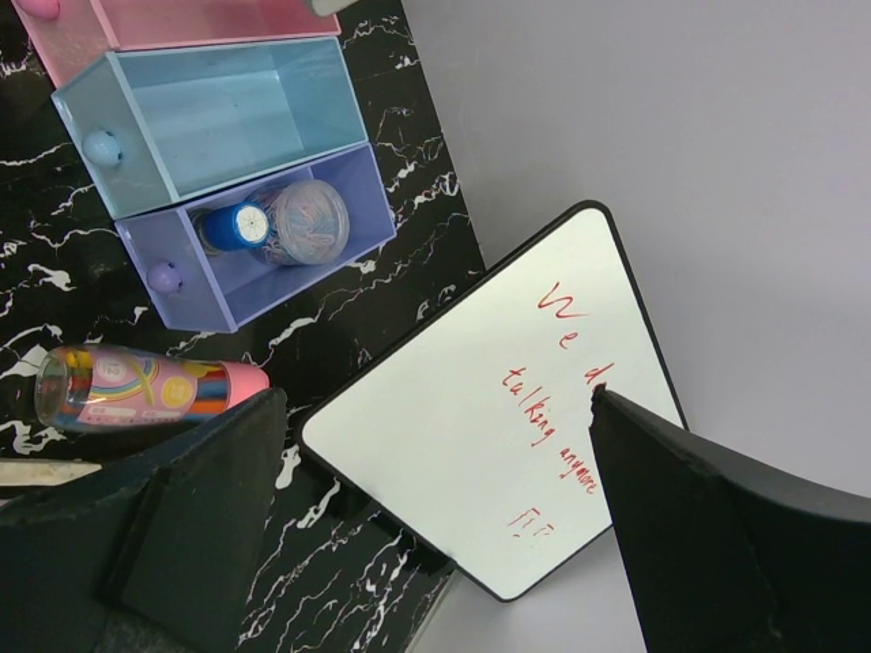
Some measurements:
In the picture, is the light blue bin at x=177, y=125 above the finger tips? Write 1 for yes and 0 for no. 1.
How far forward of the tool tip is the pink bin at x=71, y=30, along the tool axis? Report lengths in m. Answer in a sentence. The gripper's remaining advance to be level with the pink bin at x=71, y=30 is 0.206 m.
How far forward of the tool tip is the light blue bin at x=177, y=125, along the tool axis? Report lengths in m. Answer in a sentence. The gripper's remaining advance to be level with the light blue bin at x=177, y=125 is 0.250 m.
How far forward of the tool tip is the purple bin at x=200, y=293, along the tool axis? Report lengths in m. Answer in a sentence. The gripper's remaining advance to be level with the purple bin at x=200, y=293 is 0.132 m.
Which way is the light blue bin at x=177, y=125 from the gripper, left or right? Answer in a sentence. In this image, the light blue bin at x=177, y=125 sits on the gripper's left.
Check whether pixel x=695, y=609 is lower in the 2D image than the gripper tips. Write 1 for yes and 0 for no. 1.
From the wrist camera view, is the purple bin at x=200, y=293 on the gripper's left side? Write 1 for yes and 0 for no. 1
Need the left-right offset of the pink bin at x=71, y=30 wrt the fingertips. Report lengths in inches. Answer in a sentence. Laterally, the pink bin at x=71, y=30 lies away from the gripper tips by 7.2 in to the left.
